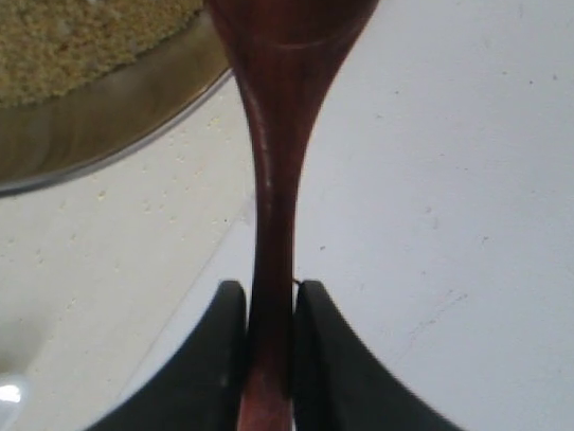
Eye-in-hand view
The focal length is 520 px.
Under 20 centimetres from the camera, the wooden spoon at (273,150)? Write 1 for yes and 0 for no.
1
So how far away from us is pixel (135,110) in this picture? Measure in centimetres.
12.6
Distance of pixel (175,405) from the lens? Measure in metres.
0.072
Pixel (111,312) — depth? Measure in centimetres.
32.3
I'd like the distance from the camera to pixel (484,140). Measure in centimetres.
32.6
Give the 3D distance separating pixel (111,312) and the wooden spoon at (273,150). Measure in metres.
0.258
